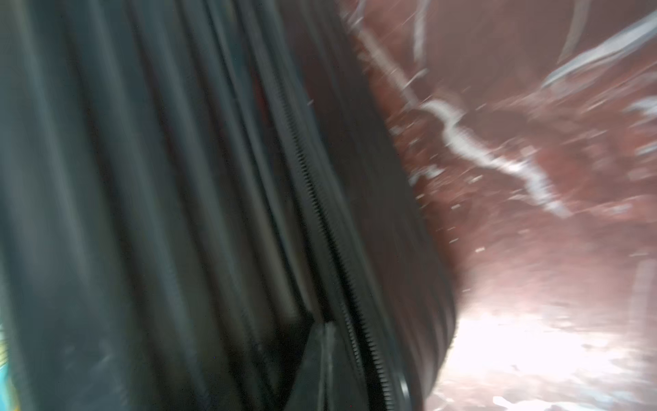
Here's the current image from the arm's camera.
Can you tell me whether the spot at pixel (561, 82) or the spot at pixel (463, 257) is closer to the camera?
the spot at pixel (561, 82)
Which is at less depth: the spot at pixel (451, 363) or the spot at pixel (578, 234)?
the spot at pixel (578, 234)
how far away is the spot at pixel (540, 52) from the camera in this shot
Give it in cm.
approx. 13.6 cm
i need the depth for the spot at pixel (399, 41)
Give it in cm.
approx. 19.2 cm
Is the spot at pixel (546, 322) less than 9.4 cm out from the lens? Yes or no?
no
